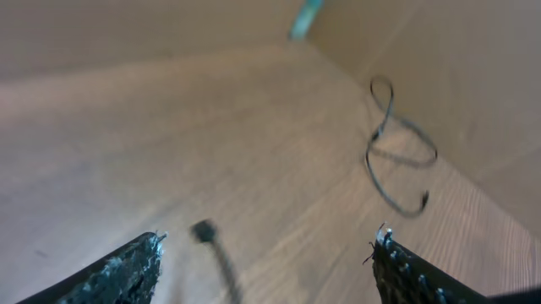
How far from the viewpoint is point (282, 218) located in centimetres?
38.6

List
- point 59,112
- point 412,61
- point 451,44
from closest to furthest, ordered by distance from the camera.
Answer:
point 59,112
point 451,44
point 412,61

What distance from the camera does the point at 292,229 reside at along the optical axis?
38.1 centimetres

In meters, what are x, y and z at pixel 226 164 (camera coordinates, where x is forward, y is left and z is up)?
(0.408, 0.066, -0.017)

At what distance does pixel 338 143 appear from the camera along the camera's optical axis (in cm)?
54.9

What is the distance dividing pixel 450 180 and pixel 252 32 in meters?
0.576

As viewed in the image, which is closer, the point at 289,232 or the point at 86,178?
the point at 86,178

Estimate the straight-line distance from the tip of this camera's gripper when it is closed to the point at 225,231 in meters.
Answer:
0.260

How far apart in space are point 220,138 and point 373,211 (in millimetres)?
284

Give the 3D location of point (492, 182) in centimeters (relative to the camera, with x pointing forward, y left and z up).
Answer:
(63.5, -51.6, -7.1)

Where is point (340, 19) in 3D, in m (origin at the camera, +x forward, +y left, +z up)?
(0.722, -0.181, 0.351)

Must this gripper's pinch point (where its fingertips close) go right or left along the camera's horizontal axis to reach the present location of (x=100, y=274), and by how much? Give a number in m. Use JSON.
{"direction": "left", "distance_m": 0.039}

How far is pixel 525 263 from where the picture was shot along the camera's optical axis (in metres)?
0.540

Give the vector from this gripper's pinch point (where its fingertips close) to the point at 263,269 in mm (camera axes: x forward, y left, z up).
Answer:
(233, 9, -107)

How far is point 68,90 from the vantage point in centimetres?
37.9

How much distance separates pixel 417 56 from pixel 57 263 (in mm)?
742

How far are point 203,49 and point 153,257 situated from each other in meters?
0.546

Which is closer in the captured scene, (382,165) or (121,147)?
(121,147)

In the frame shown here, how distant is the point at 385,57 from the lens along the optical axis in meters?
0.684

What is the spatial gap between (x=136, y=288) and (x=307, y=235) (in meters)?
0.325

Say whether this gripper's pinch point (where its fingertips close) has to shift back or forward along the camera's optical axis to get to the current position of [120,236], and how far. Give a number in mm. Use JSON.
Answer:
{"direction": "forward", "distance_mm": 195}

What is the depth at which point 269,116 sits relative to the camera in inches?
20.43

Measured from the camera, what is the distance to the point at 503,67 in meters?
0.549

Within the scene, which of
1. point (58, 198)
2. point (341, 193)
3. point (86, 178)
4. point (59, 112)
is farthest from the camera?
point (341, 193)

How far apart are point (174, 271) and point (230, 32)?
19.25 inches

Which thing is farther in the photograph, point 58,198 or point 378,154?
point 378,154

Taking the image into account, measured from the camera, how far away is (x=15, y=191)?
10.97 inches
